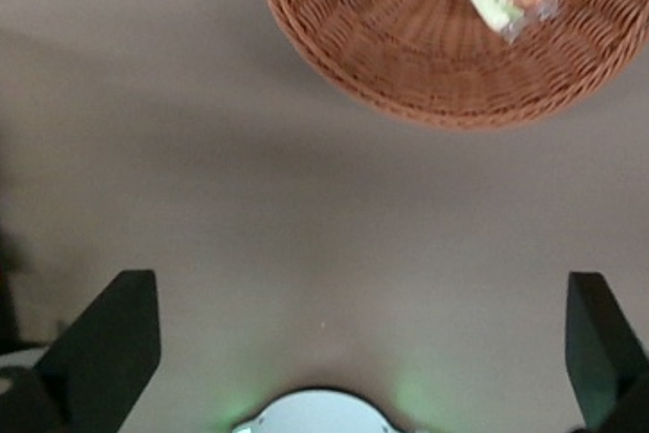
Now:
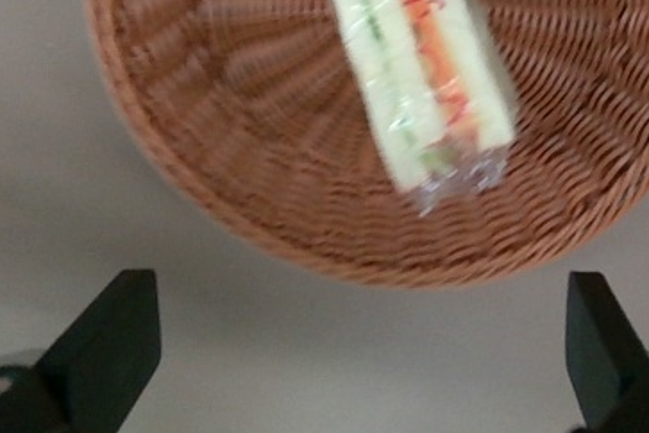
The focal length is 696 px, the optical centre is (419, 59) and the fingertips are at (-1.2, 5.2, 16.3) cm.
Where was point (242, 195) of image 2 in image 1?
[370, 77]
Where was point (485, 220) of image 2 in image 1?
[542, 74]
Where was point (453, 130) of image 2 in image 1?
out of view
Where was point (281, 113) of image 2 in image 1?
[388, 18]
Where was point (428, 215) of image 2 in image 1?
[500, 77]
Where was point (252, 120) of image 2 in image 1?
[367, 27]
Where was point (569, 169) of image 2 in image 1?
[596, 28]
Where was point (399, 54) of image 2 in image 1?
out of view
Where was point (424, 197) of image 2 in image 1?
[509, 35]
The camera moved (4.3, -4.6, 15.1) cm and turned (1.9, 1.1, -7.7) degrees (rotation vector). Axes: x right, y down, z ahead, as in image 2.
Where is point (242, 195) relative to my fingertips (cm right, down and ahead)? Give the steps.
In image 1: (370, 77)
Lens distortion: small
Corrected for the turn = (370, 77) rotated by (-1.9, -1.1, 7.7) degrees = (353, 92)
Shift in x = 353 - 242 = 111 px
Pixels from centre = 353 - 419 = -66 px
Depth = (focal length * move right - pixels from centre * move ahead) / shift = (696 * 4.3 - (-66) * 15.1) / 111 = (2992.8 - (-996.6)) / 111 = 3989.4 / 111 = 35.9 cm
Right of the camera = (x - centre x) * depth / focal length = (242 - 419) * 35.9 / 696 = -9.1 cm
Down from the camera = (y - centre y) * depth / focal length = (195 - 59) * 35.9 / 696 = 7.0 cm
Offset = (right, down, depth) - fingertips = (-9.1, 7.0, 35.9) - (-1.2, 5.2, 16.3) = (-7.9, 1.8, 19.6) cm
Between the fingers? no
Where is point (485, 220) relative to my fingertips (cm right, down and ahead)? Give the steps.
In image 1: (542, 74)
Lens distortion: small
Corrected for the turn = (542, 74) rotated by (-1.9, -1.1, 7.7) degrees = (524, 112)
Shift in y = 112 - 220 = -108 px
Pixels from centre = 112 - 59 = 53 px
Depth = (focal length * move down - pixels from centre * move ahead) / shift = (696 * (-4.6) - 53 * 15.1) / (-108) = (-3201.6 - 800.3) / (-108) = -4001.9 / (-108) = 37.1 cm
Right of the camera = (x - centre x) * depth / focal length = (485 - 419) * 37.1 / 696 = 3.5 cm
Down from the camera = (y - centre y) * depth / focal length = (220 - 59) * 37.1 / 696 = 8.6 cm
Offset = (right, down, depth) - fingertips = (3.5, 8.6, 37.1) - (-1.2, 5.2, 16.3) = (4.7, 3.4, 20.8) cm
Between the fingers? no
